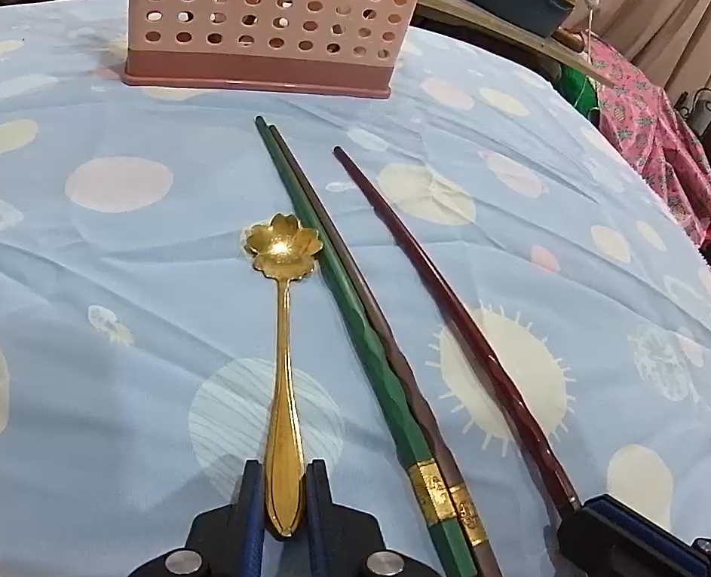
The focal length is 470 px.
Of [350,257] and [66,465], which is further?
[350,257]

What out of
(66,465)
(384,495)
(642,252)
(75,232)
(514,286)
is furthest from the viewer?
(642,252)

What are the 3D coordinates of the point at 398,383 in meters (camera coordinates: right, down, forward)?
(0.015, 0.031, 0.152)

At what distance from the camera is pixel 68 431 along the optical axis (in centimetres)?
10.9

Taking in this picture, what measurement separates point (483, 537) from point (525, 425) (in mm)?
48

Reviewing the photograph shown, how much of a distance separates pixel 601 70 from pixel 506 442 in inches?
45.07

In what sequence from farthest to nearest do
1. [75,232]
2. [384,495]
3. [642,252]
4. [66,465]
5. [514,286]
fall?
[642,252], [514,286], [75,232], [384,495], [66,465]

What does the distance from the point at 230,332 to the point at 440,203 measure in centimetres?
13.9

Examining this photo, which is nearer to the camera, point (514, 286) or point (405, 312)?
point (405, 312)

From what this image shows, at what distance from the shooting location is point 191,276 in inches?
6.30

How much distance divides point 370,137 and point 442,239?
87 mm

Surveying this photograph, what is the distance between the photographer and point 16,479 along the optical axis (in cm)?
9.4

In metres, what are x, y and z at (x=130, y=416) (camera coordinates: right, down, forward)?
(-0.065, 0.036, 0.119)

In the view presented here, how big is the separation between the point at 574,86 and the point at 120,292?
3.588 ft

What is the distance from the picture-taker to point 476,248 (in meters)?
0.224

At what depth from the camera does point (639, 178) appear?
0.428 meters

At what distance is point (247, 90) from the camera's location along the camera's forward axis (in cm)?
27.1

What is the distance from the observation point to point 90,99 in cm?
22.5

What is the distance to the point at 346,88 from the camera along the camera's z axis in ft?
0.996

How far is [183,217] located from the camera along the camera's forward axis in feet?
0.587

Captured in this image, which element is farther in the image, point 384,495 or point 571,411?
point 571,411

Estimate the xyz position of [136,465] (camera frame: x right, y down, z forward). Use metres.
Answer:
(-0.060, 0.048, 0.110)

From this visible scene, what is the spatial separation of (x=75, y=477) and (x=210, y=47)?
25.2 cm
